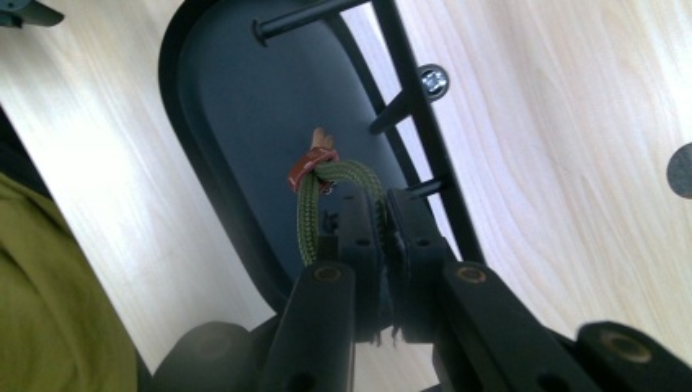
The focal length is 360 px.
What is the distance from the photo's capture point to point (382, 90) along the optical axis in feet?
0.968

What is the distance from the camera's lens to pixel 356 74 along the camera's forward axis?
291 mm

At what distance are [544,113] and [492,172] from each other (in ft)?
0.214

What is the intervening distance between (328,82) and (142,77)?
154 millimetres

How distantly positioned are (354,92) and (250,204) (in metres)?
0.129

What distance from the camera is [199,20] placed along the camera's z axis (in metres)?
0.280

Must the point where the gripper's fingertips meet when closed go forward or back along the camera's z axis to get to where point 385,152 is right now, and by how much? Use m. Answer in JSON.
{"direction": "forward", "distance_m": 0.187}

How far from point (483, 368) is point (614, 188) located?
0.334 meters

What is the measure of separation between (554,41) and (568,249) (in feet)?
0.587

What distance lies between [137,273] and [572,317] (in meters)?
0.394

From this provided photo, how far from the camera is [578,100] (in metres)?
0.298

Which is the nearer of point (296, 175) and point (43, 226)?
point (296, 175)

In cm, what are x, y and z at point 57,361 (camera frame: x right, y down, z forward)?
(-28.9, 16.7, 35.4)

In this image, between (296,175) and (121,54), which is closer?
(296,175)

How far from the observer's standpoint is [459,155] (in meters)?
0.303

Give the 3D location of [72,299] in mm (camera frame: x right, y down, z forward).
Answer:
(-272, 104, 351)

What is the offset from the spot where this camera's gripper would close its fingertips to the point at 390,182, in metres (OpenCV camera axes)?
(0.030, -0.018, 0.190)

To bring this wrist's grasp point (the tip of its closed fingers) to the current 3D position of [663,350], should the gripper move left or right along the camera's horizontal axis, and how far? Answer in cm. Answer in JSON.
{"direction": "right", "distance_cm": 4.0}

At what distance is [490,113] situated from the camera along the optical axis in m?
0.299

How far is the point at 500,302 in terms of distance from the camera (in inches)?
2.48

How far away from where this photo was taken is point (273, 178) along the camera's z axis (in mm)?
302

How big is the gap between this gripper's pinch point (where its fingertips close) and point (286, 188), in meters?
0.200

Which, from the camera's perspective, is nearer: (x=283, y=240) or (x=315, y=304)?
(x=315, y=304)

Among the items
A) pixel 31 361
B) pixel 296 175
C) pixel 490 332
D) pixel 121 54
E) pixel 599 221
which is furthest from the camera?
pixel 31 361

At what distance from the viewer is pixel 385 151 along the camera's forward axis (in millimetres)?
299

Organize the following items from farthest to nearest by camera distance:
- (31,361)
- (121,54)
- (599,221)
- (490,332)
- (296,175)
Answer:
(31,361), (599,221), (121,54), (296,175), (490,332)

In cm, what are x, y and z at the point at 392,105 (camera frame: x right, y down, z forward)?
(2.5, -4.9, 19.2)
